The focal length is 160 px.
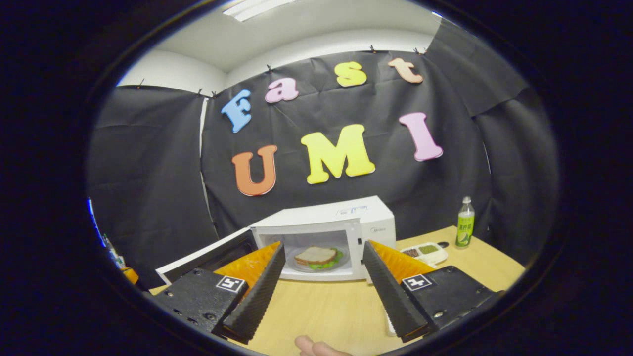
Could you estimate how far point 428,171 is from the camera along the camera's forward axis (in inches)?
26.41

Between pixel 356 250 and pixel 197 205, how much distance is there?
89.4cm

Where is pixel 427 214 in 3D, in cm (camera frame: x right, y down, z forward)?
(55.3, 19.8, 66.9)

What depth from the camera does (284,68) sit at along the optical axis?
0.858 metres

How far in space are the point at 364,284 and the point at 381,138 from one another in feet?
2.402

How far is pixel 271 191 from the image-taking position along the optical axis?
0.848 m

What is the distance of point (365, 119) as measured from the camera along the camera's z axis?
77.0cm

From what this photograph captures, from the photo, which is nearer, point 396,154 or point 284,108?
point 396,154

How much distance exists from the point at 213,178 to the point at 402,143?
1.149 m

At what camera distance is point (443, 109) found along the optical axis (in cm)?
63.2

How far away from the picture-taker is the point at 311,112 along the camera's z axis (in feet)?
2.721

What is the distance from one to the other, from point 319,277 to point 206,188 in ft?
3.152

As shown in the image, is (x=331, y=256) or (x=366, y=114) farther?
(x=366, y=114)

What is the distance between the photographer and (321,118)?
0.820m

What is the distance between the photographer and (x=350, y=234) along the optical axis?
374 millimetres

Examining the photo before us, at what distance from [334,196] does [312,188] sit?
120 millimetres

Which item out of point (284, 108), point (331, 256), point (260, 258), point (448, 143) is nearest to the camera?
point (260, 258)

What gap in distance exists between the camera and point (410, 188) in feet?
2.280

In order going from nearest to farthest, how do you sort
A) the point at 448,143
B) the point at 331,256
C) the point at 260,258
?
1. the point at 260,258
2. the point at 331,256
3. the point at 448,143

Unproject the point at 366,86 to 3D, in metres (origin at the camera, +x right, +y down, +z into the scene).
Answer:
(0.277, -0.637, 0.758)

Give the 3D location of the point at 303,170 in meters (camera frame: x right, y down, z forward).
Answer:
(-0.088, -0.061, 0.824)

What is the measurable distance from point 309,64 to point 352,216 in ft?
3.753

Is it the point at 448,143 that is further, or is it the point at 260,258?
the point at 448,143
